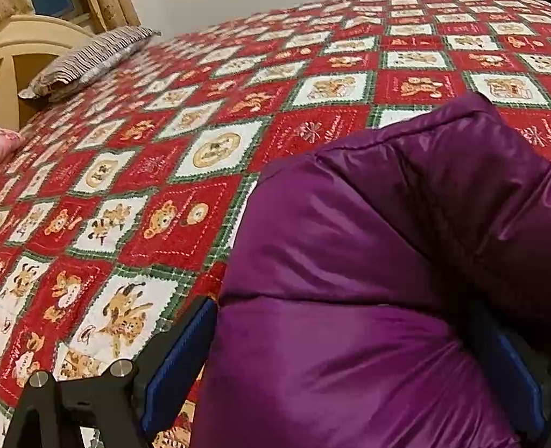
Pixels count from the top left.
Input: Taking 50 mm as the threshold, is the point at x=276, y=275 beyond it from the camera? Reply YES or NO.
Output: YES
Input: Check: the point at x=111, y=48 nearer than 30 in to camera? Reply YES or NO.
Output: NO
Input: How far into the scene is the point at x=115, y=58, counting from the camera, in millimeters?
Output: Its depth is about 958 mm.
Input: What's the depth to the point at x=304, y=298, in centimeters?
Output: Maybe 9.5 cm.
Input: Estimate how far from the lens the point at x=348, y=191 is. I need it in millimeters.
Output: 103 mm or so.
